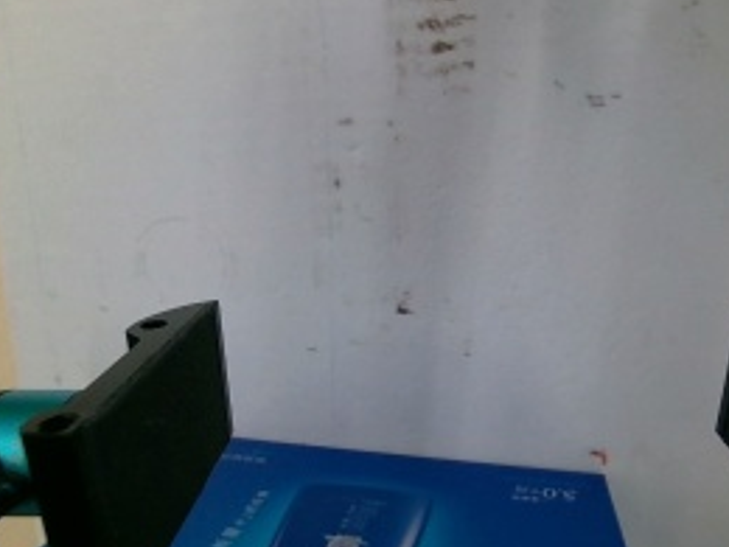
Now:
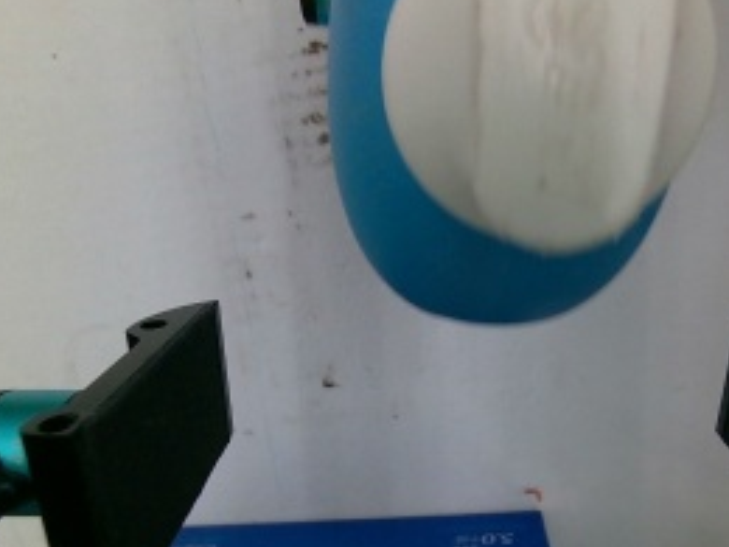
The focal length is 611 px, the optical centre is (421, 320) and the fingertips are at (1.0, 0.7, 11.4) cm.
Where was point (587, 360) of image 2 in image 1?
[680, 321]
